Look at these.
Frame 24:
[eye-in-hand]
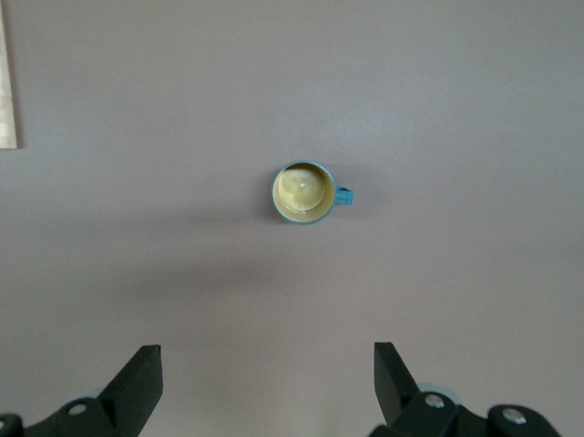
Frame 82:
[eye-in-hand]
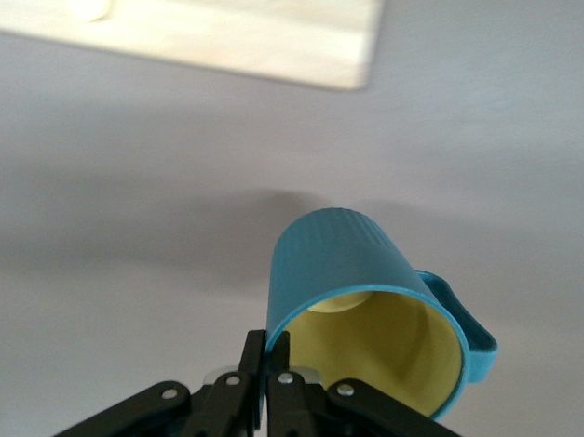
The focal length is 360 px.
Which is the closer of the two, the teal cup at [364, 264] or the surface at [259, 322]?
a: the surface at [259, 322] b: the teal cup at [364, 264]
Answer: b
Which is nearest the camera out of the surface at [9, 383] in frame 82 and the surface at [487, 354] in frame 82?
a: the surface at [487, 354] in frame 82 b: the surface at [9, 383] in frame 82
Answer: a
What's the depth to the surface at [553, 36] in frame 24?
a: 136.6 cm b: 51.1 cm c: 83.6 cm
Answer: b
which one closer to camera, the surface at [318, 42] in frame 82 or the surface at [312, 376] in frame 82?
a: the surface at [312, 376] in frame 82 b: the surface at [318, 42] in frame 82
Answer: a
